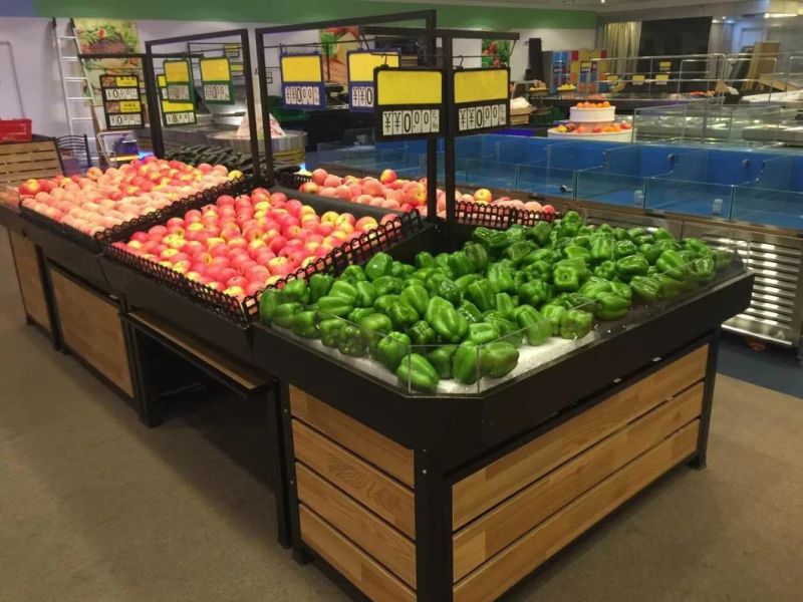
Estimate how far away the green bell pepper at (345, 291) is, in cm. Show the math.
Endpoints: (330, 288), (357, 297)
Physical size ~ 9.4 cm
Size in pixels = sqrt((357 - 330)**2 + (297 - 288)**2) = 28 px
Focal length ~ 710 px
Depth = focal length * physical size / size in pixels = 710 * 9.4 / 28 = 238.4 cm
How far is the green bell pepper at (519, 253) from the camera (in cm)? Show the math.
Endpoints: (531, 241), (512, 262)
Physical size ~ 11.0 cm
Size in pixels = sqrt((531 - 512)**2 + (262 - 241)**2) = 28 px
Depth = focal length * physical size / size in pixels = 710 * 11.0 / 28 = 278.9 cm
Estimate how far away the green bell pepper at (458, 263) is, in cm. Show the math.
Endpoints: (456, 252), (463, 276)
Physical size ~ 9.4 cm
Size in pixels = sqrt((463 - 456)**2 + (276 - 252)**2) = 25 px
Depth = focal length * physical size / size in pixels = 710 * 9.4 / 25 = 267.0 cm
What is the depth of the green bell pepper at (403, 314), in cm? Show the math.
Endpoints: (393, 297), (418, 321)
Physical size ~ 10.7 cm
Size in pixels = sqrt((418 - 393)**2 + (321 - 297)**2) = 35 px
Depth = focal length * physical size / size in pixels = 710 * 10.7 / 35 = 217.1 cm
